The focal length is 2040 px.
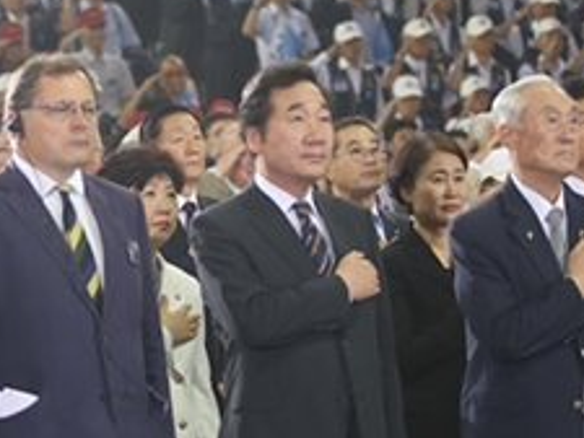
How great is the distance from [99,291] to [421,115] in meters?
9.11

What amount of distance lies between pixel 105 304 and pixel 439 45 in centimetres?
993

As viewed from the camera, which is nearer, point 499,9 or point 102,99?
point 102,99

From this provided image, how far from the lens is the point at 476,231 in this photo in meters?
4.85

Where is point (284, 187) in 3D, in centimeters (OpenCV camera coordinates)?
(-2, -7, 461)

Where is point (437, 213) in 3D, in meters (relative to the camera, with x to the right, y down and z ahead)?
(0.39, -0.01, 5.65)

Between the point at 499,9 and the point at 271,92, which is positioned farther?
the point at 499,9

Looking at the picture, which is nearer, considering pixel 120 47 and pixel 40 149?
pixel 40 149

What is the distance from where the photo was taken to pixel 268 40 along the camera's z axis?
13.3m

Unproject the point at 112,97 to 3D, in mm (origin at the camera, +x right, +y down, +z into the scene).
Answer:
(-1043, -714, 11918)

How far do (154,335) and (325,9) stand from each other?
383 inches

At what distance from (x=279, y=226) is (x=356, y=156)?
1826 mm

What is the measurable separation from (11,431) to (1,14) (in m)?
9.20

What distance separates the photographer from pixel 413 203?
5738mm

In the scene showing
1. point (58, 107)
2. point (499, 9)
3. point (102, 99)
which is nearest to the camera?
point (58, 107)

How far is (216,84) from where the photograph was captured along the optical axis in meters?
13.1

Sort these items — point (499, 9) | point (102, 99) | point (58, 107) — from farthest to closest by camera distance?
point (499, 9)
point (102, 99)
point (58, 107)

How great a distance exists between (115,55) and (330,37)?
199 centimetres

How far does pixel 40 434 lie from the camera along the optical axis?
3943mm

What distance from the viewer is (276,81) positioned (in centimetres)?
462

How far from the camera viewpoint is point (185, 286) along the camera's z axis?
18.9 feet

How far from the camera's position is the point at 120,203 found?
4.24m

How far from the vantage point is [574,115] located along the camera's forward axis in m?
4.96
